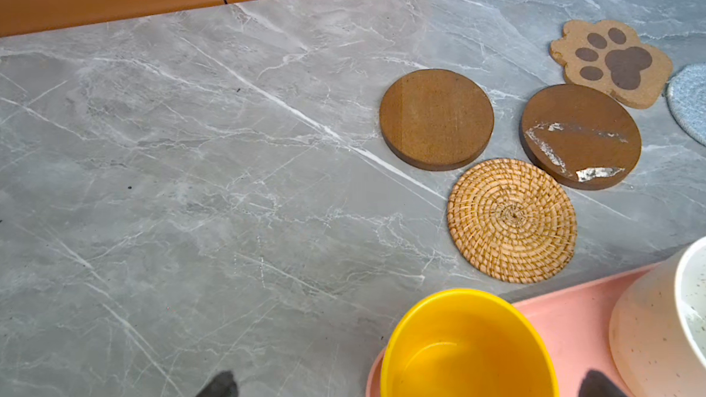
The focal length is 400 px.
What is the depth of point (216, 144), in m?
0.36
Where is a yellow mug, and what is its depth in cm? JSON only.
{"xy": [468, 378], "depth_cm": 26.2}
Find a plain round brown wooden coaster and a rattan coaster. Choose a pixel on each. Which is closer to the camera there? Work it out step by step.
Plain round brown wooden coaster: at (437, 114), depth: about 37.4 cm
Rattan coaster: at (512, 217), depth: about 32.8 cm
Comparison: 32.8 < 37.4
Closer: rattan coaster
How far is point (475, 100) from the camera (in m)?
0.38
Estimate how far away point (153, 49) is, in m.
0.43
